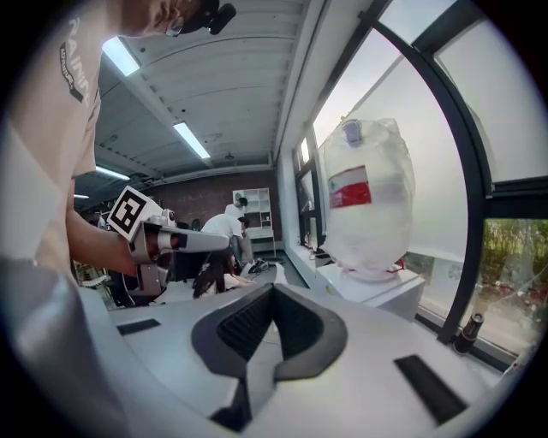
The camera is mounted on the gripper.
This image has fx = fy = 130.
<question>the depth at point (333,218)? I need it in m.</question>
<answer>around 0.381 meters</answer>
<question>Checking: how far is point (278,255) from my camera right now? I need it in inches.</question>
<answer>around 137.2 inches</answer>
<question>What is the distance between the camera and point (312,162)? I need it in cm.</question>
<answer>around 189.1 centimeters</answer>
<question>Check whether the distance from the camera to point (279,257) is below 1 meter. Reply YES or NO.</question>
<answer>NO</answer>
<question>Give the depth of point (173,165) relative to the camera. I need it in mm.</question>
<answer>around 3026 millimeters</answer>
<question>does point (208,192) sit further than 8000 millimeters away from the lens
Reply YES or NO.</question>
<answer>NO</answer>
